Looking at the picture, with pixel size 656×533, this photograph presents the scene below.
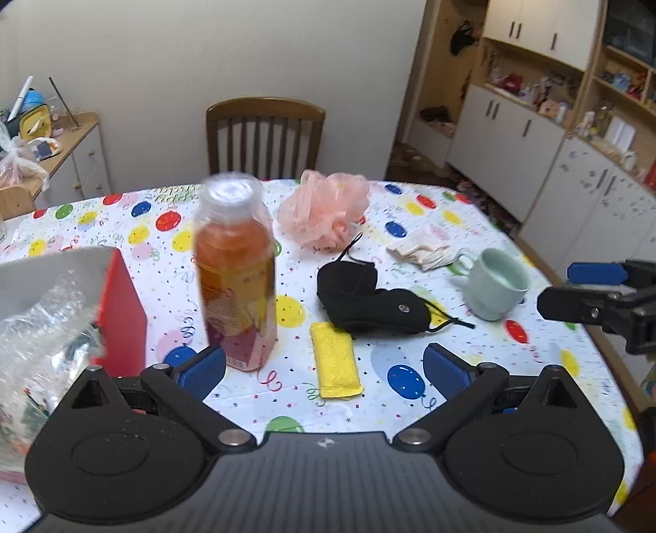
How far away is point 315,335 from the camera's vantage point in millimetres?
319

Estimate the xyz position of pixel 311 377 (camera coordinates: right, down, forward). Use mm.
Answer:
(-14, 105, 294)

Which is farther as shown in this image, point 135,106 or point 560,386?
point 135,106

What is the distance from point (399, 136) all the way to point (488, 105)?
1.162 meters

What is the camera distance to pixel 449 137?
238.1cm

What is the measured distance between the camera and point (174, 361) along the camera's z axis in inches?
11.02

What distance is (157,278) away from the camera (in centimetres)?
35.4

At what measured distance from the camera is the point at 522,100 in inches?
68.04

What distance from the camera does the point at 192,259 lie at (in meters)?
0.388

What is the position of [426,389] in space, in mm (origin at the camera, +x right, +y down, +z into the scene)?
(107, 125, 297)

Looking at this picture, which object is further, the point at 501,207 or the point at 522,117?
the point at 501,207

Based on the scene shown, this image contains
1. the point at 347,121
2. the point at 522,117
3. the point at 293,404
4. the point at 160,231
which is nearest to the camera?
the point at 293,404

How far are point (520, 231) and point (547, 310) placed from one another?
2186 millimetres

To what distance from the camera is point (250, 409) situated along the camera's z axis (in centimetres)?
25.9

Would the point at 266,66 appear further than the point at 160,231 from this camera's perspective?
Yes

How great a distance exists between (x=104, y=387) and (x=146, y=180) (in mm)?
1241

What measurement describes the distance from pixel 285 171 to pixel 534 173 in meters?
1.682

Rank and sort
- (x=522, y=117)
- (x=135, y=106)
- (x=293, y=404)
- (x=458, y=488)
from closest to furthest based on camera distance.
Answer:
(x=458, y=488), (x=293, y=404), (x=135, y=106), (x=522, y=117)

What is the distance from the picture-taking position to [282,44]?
87.5 centimetres

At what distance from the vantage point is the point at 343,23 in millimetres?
872

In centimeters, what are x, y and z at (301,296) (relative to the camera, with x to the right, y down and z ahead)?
(-2.8, 2.9, 37.1)

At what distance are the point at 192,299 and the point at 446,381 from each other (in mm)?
309

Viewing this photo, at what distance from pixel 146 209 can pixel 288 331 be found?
1.099 ft
